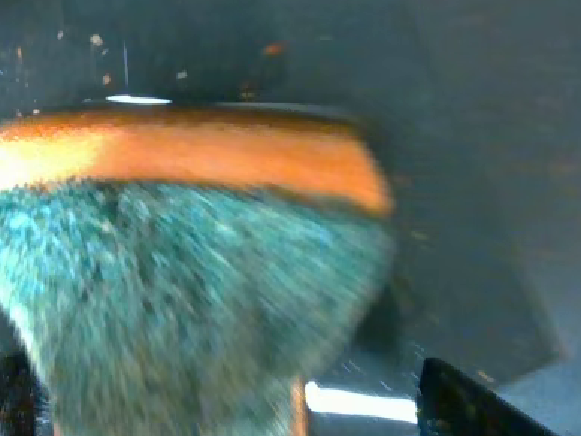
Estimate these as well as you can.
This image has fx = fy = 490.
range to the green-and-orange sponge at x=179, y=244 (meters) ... 0.072
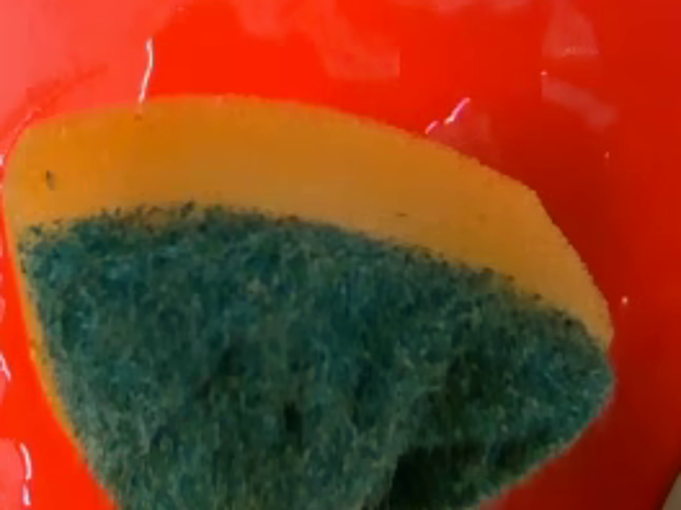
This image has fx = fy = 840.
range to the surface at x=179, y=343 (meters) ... 0.070
